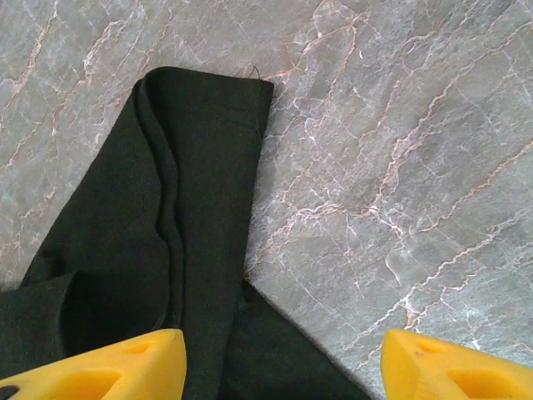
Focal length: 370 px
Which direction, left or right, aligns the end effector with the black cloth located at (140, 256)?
Left.

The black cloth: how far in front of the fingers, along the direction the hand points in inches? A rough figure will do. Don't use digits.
Four inches.

